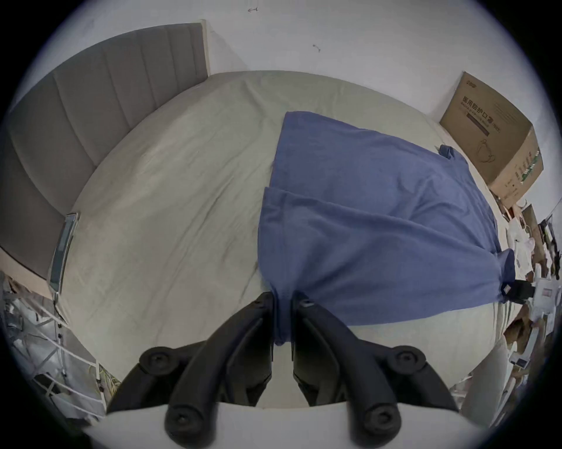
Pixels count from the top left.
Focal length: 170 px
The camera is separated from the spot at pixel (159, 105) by 39.1 centimeters.
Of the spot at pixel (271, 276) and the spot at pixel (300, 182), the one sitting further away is the spot at pixel (300, 182).
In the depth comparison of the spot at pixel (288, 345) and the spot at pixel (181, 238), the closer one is the spot at pixel (288, 345).
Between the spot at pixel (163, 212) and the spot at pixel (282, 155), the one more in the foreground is the spot at pixel (163, 212).
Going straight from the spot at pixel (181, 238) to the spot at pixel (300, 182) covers 15.8 centimeters.
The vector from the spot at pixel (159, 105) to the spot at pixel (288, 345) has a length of 75.6 centimeters.
